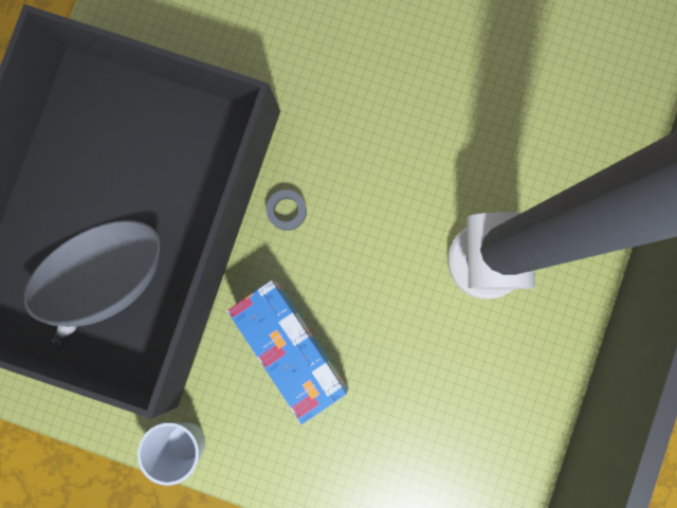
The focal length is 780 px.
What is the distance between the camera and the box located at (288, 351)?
about 35.5 inches
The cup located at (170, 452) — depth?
about 38.5 inches
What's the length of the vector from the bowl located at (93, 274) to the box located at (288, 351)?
about 11.0 inches
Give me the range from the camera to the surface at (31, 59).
about 37.7 inches
